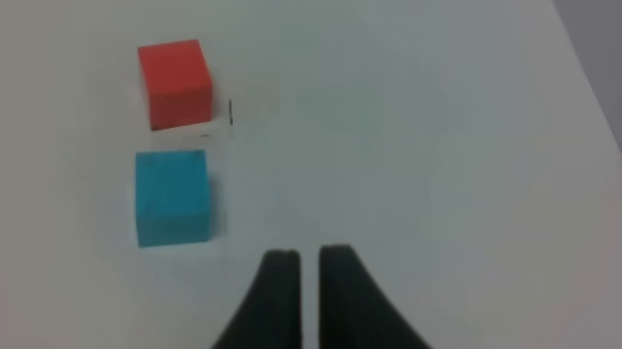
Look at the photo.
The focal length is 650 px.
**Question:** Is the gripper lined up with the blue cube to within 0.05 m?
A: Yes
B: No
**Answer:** B

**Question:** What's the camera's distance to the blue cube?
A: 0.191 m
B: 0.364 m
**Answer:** B

